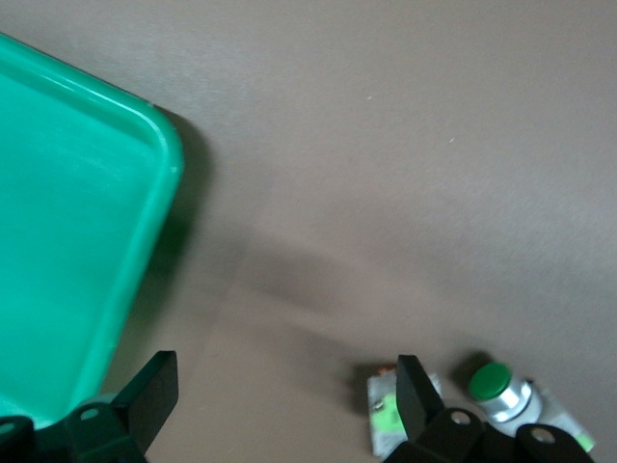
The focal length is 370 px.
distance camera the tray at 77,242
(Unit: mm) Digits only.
220
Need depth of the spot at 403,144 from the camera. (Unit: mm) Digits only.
194
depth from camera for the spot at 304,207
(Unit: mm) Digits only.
204
